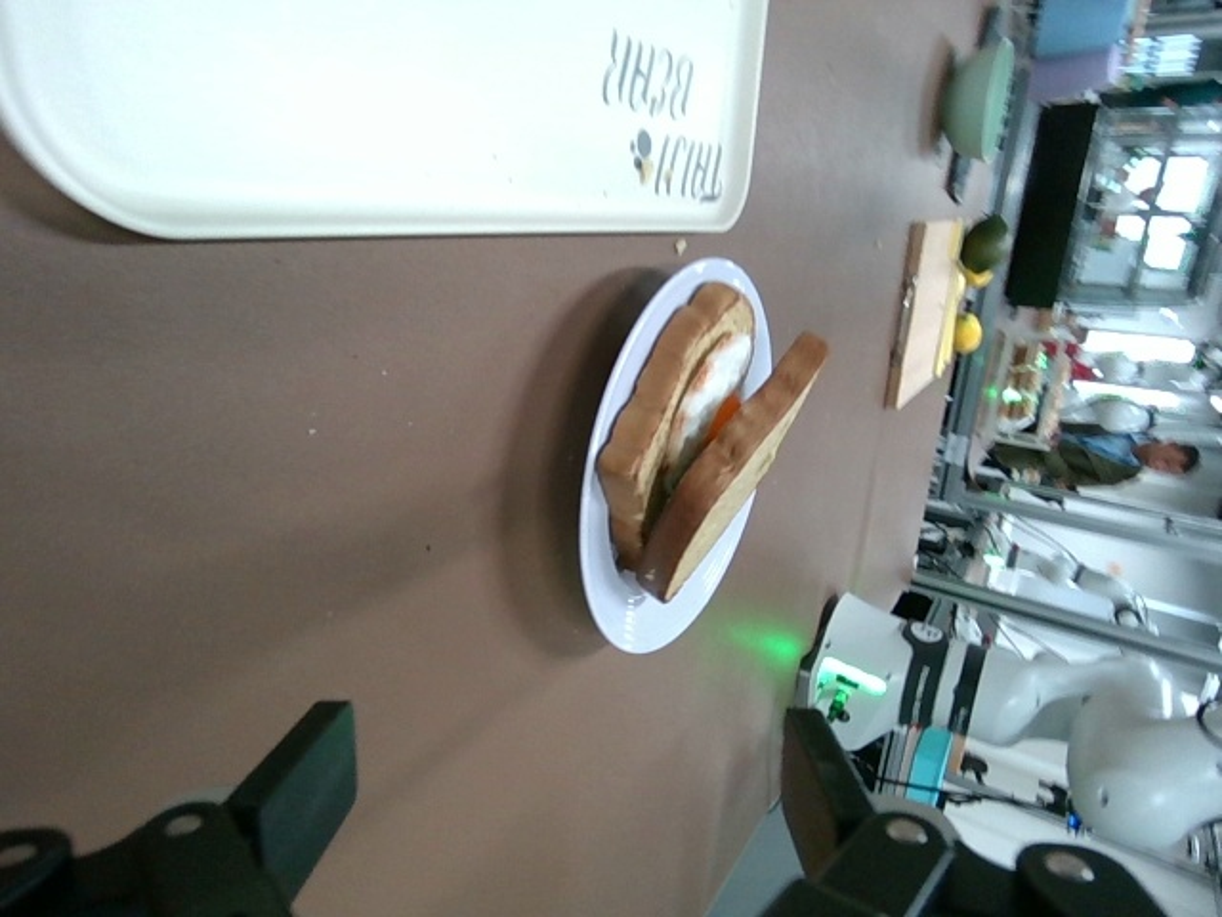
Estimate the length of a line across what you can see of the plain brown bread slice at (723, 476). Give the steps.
Real span ~ 16.1 cm
Edges: (644, 586), (822, 340)
Span in pixels = sqrt((822 - 644)**2 + (586 - 340)**2) = 304 px
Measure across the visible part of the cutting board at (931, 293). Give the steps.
Real span ~ 23.7 cm
Edges: (917, 391), (943, 220)
Span in pixels = sqrt((943 - 917)**2 + (391 - 220)**2) = 173 px
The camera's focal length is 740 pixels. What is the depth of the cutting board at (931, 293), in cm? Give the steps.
Depth = focal length * real span / span in pixels = 740 * 23.7 / 173 = 101.4 cm
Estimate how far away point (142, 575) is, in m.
0.20
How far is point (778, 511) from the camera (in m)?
0.68
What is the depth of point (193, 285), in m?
0.20
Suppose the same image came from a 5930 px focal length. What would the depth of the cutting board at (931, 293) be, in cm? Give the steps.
Depth = focal length * real span / span in pixels = 5930 * 23.7 / 173 = 812.4 cm
